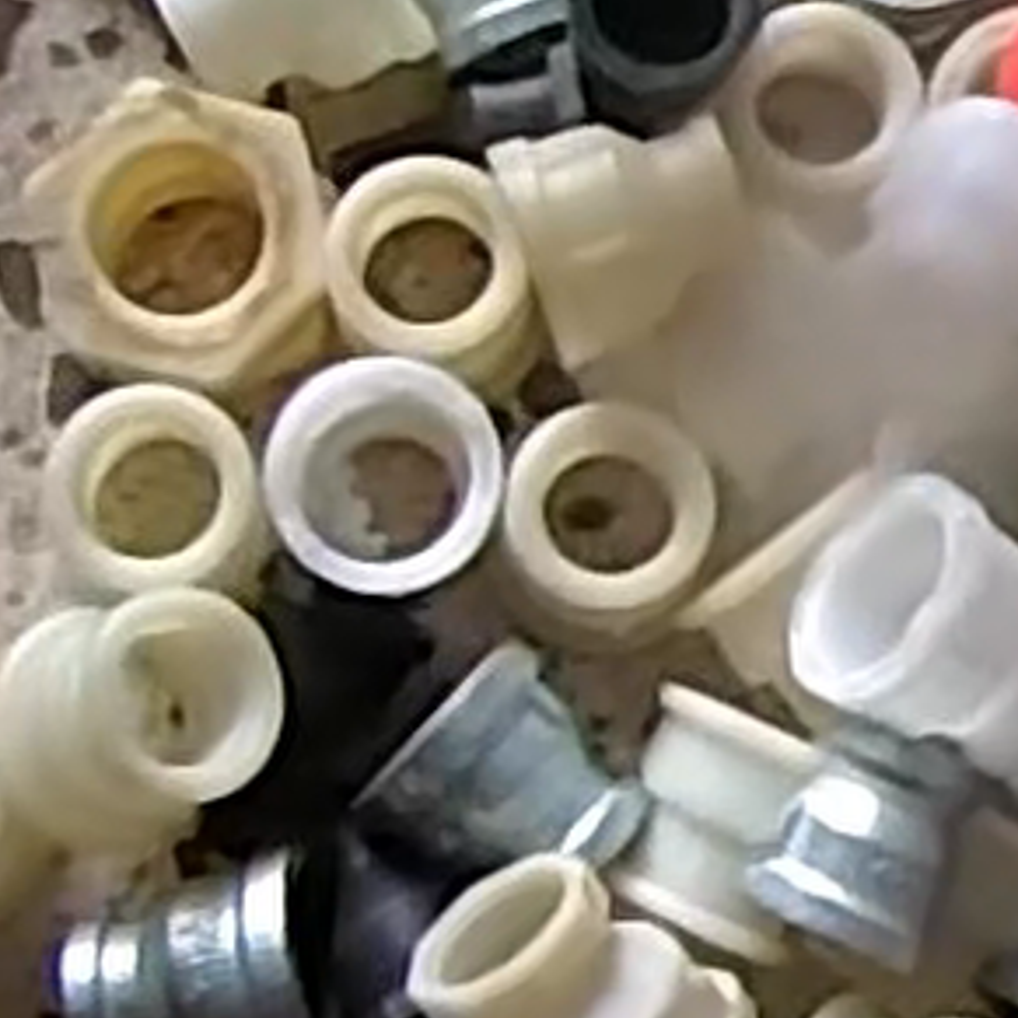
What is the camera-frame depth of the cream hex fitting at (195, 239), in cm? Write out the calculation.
Edge pixels: (176, 83), (176, 382)
True size across the line of sight ≈ 5.4 cm
Size in pixels = 382 - 83 = 299 px
Focal length ≈ 2540 px
Distance from the camera = focal length × true size / size in pixels = 2540 × 5.4 / 299 = 45.9 cm
